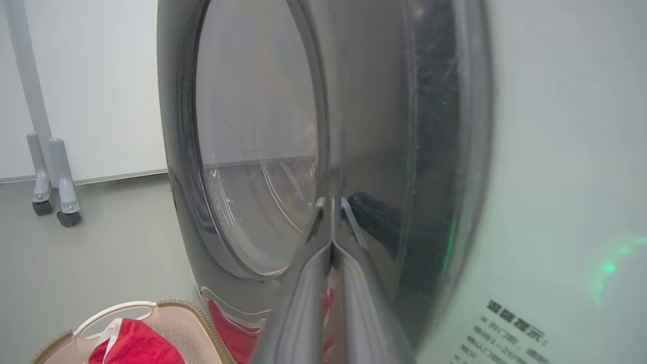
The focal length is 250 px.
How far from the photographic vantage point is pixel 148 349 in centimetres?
36.0

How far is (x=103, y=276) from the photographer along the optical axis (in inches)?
23.55

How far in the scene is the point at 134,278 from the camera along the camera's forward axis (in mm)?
609

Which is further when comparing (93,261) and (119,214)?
(119,214)

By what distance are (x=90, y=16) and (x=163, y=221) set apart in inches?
26.89

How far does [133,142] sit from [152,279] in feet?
1.904

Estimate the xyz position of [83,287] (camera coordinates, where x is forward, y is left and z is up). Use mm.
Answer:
(560, 560, -253)

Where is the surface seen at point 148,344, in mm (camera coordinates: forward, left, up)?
(365, 262, -249)

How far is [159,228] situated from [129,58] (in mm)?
590

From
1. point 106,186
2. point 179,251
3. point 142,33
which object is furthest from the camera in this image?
point 106,186

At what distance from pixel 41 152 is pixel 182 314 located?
88.5cm

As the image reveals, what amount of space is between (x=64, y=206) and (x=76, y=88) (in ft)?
1.252

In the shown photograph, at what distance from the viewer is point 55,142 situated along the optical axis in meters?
0.797

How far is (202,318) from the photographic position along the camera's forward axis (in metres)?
0.397

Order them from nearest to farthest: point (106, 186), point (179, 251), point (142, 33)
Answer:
point (179, 251)
point (142, 33)
point (106, 186)

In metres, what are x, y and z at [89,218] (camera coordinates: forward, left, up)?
(0.779, 0.750, -0.123)

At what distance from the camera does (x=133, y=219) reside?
0.811 metres

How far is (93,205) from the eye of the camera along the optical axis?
2.789ft

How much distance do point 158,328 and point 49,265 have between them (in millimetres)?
460

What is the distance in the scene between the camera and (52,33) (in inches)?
27.53

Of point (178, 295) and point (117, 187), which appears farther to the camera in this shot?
point (117, 187)

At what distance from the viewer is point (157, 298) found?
1.865ft
